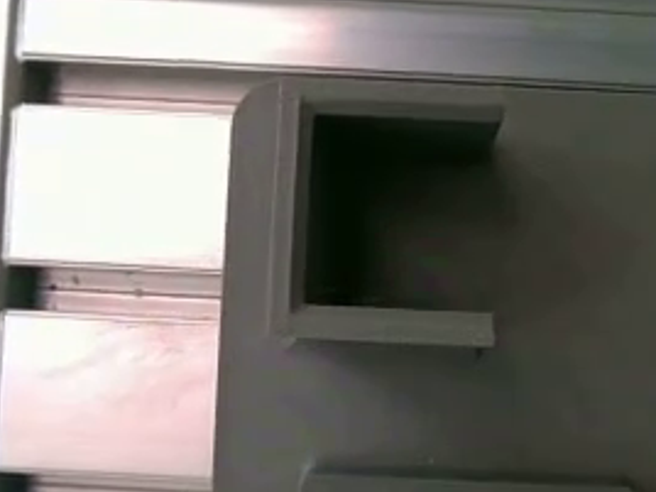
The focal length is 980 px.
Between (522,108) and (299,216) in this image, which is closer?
(299,216)

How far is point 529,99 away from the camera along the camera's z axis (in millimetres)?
180

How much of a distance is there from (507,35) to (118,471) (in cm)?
11.2

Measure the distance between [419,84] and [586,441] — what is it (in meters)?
0.075

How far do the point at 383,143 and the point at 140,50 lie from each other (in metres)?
0.058

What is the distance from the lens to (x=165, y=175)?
7.53 inches

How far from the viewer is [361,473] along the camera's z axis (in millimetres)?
169

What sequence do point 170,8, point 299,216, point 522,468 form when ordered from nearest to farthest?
1. point 299,216
2. point 522,468
3. point 170,8

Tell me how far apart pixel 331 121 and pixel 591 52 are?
2.57 inches

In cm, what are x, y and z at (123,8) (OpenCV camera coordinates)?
(-3.9, -4.6, 19.5)

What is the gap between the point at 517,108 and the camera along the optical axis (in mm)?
180

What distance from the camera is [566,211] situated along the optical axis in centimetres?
17.7

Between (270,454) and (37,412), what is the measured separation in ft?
0.155

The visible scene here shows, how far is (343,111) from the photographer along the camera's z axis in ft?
0.475

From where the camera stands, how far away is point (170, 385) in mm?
188

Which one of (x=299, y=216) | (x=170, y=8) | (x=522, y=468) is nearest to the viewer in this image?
(x=299, y=216)

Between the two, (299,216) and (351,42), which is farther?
(351,42)

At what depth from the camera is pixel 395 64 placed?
18.9 centimetres

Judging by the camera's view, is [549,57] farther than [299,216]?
Yes

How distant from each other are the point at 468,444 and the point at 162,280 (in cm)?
6.7

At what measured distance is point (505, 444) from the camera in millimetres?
175

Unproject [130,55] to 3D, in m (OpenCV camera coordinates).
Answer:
(-0.038, -0.037, 0.194)

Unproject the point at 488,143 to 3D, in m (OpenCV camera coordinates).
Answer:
(0.027, -0.017, 0.162)
